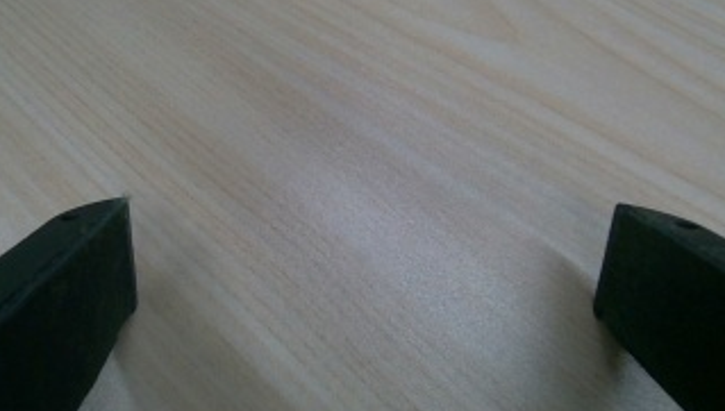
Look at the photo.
Which lies at a shorter distance from the camera: the surface at column 242, row 205 or the surface at column 635, row 37? Format: JSON

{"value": "surface at column 242, row 205"}

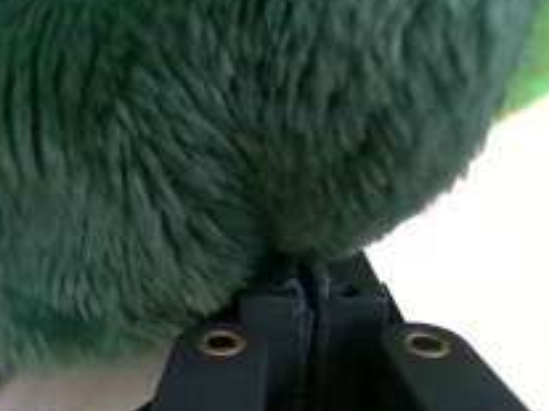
Which lies at a shorter distance from the camera: the surface at column 537, row 409 or the surface at column 319, row 263? Format: JSON

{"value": "surface at column 319, row 263"}

